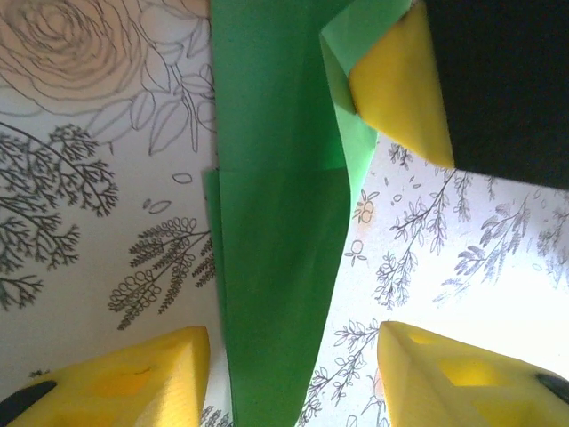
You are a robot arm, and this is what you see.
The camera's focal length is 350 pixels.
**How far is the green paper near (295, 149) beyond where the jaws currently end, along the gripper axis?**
About 4.5 centimeters, forward only.

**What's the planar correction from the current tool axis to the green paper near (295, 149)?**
The gripper should go 0.1 centimeters right and 4.1 centimeters up.

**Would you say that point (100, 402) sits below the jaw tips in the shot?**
Yep.

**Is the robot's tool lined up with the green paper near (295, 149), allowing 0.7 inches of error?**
Nope.

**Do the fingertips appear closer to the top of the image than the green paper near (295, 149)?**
Nope.

